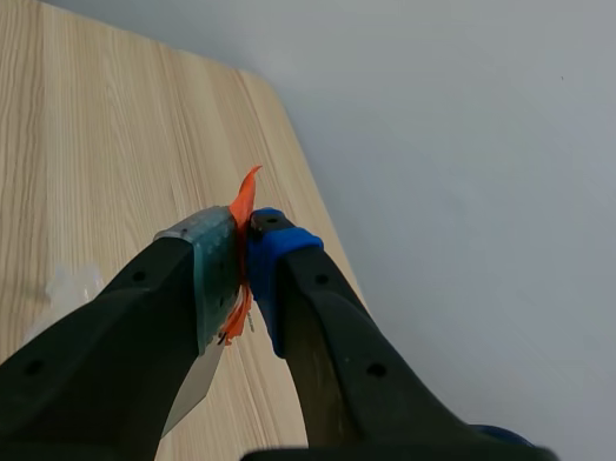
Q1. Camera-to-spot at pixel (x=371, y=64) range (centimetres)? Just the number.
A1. 78.9

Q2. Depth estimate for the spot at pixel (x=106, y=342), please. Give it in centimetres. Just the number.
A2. 6.9

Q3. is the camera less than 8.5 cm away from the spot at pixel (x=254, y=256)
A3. No.

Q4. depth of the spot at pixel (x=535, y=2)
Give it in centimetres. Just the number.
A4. 69.0

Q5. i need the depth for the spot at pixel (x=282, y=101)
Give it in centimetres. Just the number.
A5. 85.9

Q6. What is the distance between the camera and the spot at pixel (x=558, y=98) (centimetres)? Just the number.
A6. 77.6

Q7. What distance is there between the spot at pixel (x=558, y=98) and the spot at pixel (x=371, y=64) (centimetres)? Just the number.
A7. 31.8

